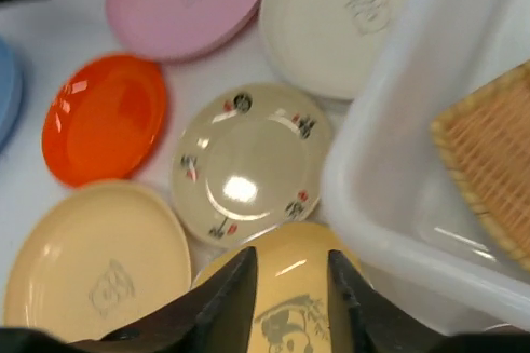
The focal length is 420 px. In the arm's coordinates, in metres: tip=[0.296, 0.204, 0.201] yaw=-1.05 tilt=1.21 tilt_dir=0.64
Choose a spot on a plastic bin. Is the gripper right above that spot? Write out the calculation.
Plastic bin: at (489, 7)
Going straight down, the gripper lands at: (371, 306)
Offset right in the image ≈ 0.105 m
Offset up in the image ≈ 0.223 m
Image right, in the arm's axes = (cos(yaw), sin(yaw)) = (cos(-1.05), sin(-1.05)) = (0.498, -0.867)
Image up, in the arm's axes = (-sin(yaw), cos(yaw)) = (0.867, 0.498)
Move = offset right × image right + offset up × image up = 0.105 × (0.498, -0.867) + 0.223 × (0.867, 0.498) = (0.246, 0.020) m
Goal = tip + move = (0.296, 0.204) + (0.246, 0.020) = (0.542, 0.224) m
Distance to move = √(0.246² + 0.020²) = 0.247 m
Lined up (within 0.02 m)? 0.247 ≥ 0.02, so no
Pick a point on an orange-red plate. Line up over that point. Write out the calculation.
Orange-red plate: at (106, 117)
Going straight down, the gripper lands at: (371, 306)
Offset right in the image ≈ -0.269 m
Offset up in the image ≈ 0.196 m
Image right, in the arm's axes = (cos(yaw), sin(yaw)) = (cos(-1.05), sin(-1.05)) = (0.498, -0.867)
Image up, in the arm's axes = (-sin(yaw), cos(yaw)) = (0.867, 0.498)
Move = offset right × image right + offset up × image up = -0.269 × (0.498, -0.867) + 0.196 × (0.867, 0.498) = (0.036, 0.331) m
Goal = tip + move = (0.296, 0.204) + (0.036, 0.331) = (0.332, 0.535) m
Distance to move = √(0.036² + 0.331²) = 0.333 m
Lined up to begin with (within 0.02 m)? 0.333 ≥ 0.02, so no
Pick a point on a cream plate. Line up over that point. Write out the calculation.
Cream plate: at (249, 157)
Going straight down, the gripper lands at: (371, 306)
Offset right in the image ≈ -0.104 m
Offset up in the image ≈ 0.132 m
Image right, in the arm's axes = (cos(yaw), sin(yaw)) = (cos(-1.05), sin(-1.05)) = (0.498, -0.867)
Image up, in the arm's axes = (-sin(yaw), cos(yaw)) = (0.867, 0.498)
Move = offset right × image right + offset up × image up = -0.104 × (0.498, -0.867) + 0.132 × (0.867, 0.498) = (0.063, 0.156) m
Goal = tip + move = (0.296, 0.204) + (0.063, 0.156) = (0.359, 0.360) m
Distance to move = √(0.063² + 0.156²) = 0.168 m
Lined up to begin with (within 0.02 m)? 0.168 ≥ 0.02, so no
